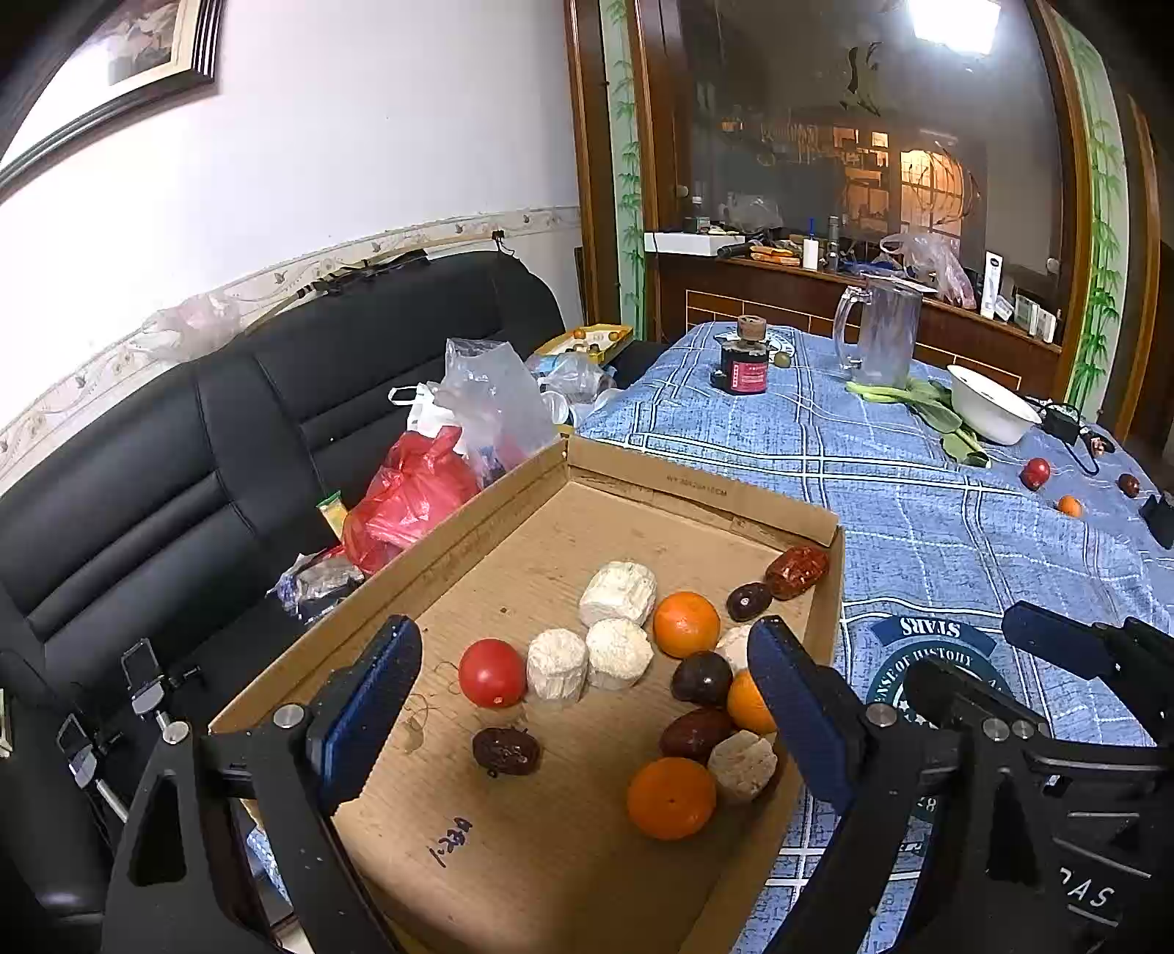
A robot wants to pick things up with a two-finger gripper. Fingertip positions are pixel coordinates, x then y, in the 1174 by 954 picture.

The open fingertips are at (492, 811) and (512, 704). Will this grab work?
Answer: No

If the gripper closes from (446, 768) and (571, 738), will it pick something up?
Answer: Yes

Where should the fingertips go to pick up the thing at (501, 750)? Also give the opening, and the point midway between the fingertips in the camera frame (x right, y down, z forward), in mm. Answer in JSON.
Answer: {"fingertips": [[464, 762], [554, 746]], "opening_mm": 39, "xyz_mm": [-33, 110, 166]}

